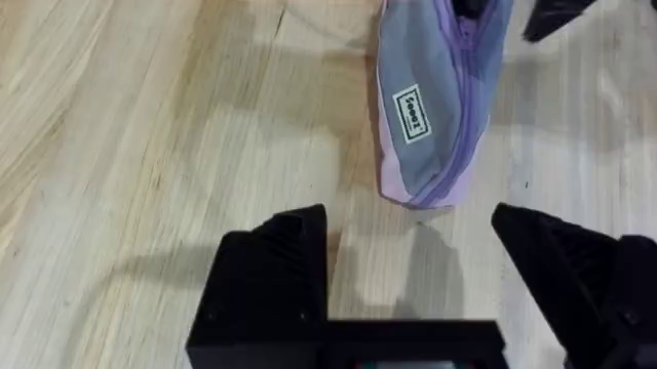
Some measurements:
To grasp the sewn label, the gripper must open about 1.9 centimetres.
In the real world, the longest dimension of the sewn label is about 4.0 centimetres.
